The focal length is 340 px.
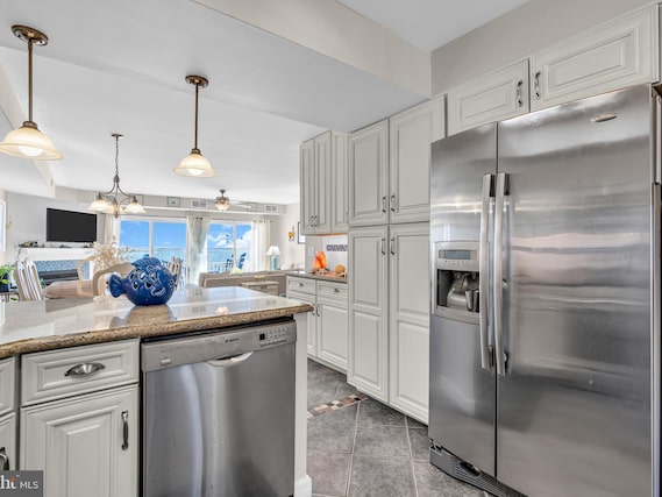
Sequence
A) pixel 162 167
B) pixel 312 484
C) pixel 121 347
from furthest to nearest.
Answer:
1. pixel 162 167
2. pixel 312 484
3. pixel 121 347

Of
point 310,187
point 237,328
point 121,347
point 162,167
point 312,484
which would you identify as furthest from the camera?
point 162,167

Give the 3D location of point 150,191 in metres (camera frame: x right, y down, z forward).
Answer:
(-3.95, -1.25, 7.51)

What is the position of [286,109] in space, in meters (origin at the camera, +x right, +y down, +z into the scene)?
(-0.30, -0.96, 2.36)

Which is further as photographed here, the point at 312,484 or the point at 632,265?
the point at 312,484

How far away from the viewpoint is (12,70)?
2.45 metres

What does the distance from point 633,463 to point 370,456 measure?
125 cm

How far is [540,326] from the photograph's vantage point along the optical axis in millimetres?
1442

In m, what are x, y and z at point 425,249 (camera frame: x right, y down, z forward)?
(0.62, 0.01, 2.21)

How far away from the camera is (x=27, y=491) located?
1.08 m

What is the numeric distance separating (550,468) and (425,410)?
0.85m

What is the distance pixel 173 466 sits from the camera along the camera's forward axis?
1.31m

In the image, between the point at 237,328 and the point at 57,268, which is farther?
the point at 57,268

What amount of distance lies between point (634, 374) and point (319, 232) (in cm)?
283

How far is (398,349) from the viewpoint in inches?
94.4

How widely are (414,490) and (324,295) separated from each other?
197cm

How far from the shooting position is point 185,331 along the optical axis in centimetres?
132

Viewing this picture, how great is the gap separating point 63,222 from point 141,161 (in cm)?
341

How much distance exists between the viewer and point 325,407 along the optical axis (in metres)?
2.62

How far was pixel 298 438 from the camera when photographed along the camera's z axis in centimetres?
164

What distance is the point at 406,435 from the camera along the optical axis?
2.22m

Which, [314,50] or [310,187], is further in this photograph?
[310,187]

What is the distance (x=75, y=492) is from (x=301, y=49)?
1.98 m
